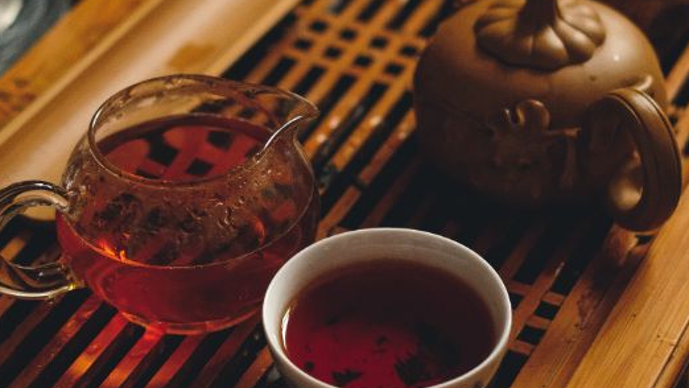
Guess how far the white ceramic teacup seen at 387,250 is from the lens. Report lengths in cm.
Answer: The range from the camera to the white ceramic teacup seen at 387,250 is 65.6cm.
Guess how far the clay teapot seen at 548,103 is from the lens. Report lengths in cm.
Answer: The range from the camera to the clay teapot seen at 548,103 is 67.8cm.
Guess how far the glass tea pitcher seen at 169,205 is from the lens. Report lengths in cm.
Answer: The range from the camera to the glass tea pitcher seen at 169,205 is 64.0cm.
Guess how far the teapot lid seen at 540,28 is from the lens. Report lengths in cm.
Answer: The range from the camera to the teapot lid seen at 540,28 is 68.0cm.
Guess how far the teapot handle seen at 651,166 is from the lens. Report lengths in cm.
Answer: The range from the camera to the teapot handle seen at 651,166 is 65.7cm.
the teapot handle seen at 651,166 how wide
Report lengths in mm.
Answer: The breadth of the teapot handle seen at 651,166 is about 31mm.
